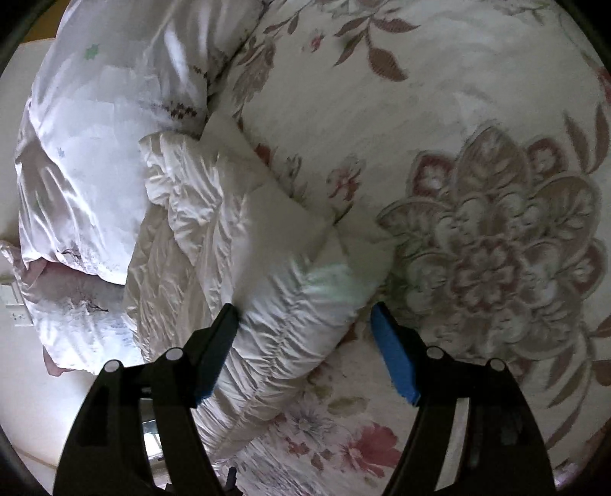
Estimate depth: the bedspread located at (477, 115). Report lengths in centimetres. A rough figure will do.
7 centimetres
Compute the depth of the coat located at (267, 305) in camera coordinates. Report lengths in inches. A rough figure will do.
4 inches
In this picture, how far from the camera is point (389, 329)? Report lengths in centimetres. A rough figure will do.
9 centimetres
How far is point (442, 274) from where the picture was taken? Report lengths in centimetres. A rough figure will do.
10 centimetres
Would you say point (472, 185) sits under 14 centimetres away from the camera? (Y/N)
Y
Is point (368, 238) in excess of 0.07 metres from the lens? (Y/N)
Y
